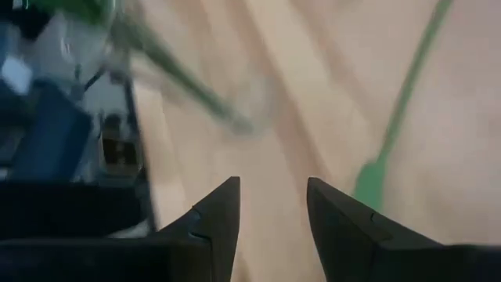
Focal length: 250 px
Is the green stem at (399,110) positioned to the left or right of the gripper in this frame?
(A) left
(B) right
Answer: B
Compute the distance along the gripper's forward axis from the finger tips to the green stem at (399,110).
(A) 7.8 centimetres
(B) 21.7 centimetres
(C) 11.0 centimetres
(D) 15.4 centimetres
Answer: A
